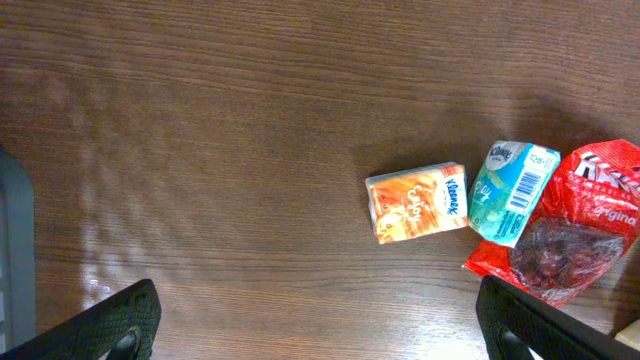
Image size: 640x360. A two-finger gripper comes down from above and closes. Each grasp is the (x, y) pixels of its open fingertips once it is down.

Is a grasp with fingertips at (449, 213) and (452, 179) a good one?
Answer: No

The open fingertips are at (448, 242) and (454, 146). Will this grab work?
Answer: Yes

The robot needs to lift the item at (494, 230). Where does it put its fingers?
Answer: [[444, 237], [445, 149]]

